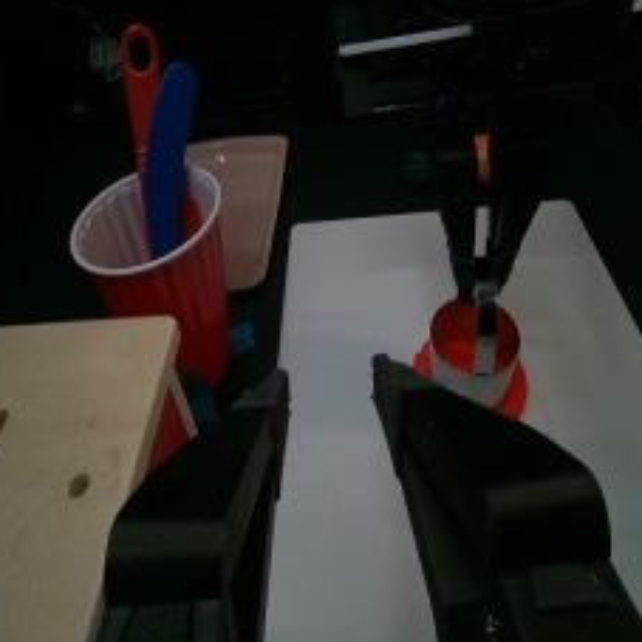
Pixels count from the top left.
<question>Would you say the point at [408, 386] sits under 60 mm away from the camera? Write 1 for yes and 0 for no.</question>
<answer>0</answer>
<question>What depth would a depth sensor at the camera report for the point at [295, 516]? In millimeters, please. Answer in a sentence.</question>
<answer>Measured from the camera, the point at [295, 516] is 272 mm away.</answer>
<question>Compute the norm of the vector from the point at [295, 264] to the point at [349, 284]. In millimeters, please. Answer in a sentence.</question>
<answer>Measured in 3D, the distance from the point at [295, 264] to the point at [349, 284] is 54 mm.</answer>
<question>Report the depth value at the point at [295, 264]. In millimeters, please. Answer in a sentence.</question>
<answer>The image puts the point at [295, 264] at a depth of 402 mm.</answer>
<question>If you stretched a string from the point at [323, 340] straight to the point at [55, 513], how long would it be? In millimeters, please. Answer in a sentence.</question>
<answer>The point at [55, 513] lies at a distance from the point at [323, 340] of about 214 mm.</answer>
